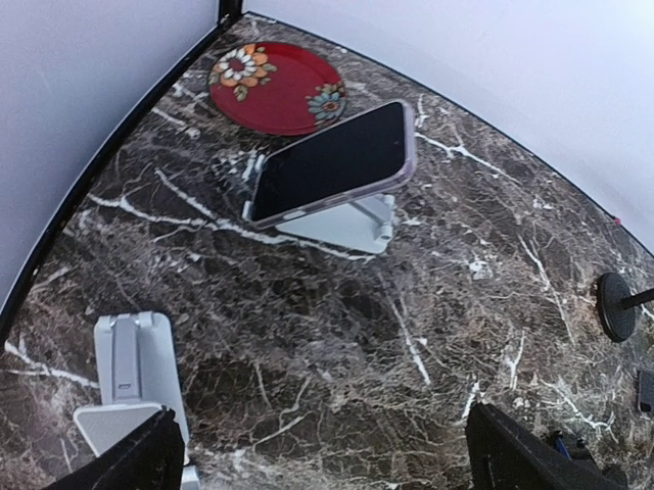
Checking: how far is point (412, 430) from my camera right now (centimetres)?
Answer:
It's about 28.0 centimetres away.
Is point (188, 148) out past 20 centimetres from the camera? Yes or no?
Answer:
Yes
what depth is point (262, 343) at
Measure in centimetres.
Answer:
27.8 centimetres.
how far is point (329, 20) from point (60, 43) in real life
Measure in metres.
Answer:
~0.369 metres
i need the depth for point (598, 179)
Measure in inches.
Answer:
I'd estimate 18.7 inches.
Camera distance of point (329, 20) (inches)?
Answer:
17.4 inches.
